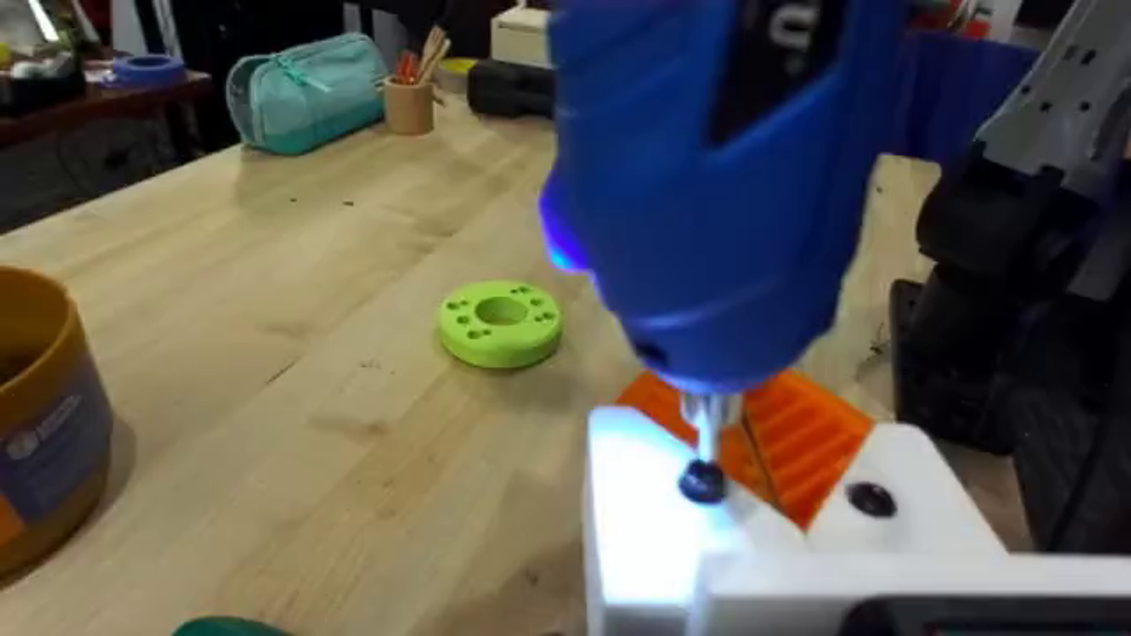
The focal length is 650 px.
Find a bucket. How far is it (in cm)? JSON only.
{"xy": [36, 424], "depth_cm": 27.1}
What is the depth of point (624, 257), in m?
0.104
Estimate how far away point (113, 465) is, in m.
0.347
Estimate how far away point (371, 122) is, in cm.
80.9
